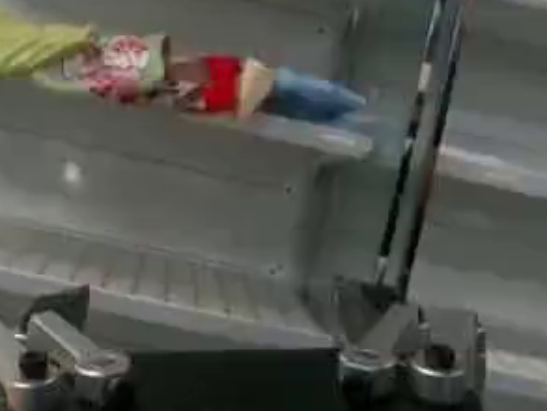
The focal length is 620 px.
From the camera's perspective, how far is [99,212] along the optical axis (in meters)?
1.396

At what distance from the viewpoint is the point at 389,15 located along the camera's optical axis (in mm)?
1176

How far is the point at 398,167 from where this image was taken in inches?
40.19

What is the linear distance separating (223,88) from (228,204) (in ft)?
1.476

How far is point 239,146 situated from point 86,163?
1.160 ft

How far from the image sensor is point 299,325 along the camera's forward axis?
1.170 metres

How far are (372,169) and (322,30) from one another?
0.463 meters

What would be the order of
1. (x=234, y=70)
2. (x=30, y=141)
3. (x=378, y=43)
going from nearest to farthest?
(x=234, y=70)
(x=378, y=43)
(x=30, y=141)

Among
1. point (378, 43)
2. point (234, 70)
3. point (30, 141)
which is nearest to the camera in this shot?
point (234, 70)

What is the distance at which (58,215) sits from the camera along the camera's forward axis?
138.3cm

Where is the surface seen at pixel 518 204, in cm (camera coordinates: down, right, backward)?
(-0.5, 53.7, -144.3)

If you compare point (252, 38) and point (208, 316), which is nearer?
point (208, 316)

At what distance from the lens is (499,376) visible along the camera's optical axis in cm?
117.7

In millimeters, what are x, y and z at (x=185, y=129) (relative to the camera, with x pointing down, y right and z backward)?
(-173, -202, -1398)

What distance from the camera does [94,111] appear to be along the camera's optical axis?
1.364 m

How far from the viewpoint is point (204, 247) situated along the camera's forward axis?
144.0 cm

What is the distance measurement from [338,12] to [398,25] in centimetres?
31.8

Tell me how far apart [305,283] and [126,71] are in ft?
2.216

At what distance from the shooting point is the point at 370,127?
114.6 centimetres

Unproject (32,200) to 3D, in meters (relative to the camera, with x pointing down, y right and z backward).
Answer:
(-0.010, -0.554, -1.371)

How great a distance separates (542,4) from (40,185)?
1072 millimetres

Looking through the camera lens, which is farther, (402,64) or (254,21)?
(254,21)

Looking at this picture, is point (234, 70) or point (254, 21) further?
point (254, 21)
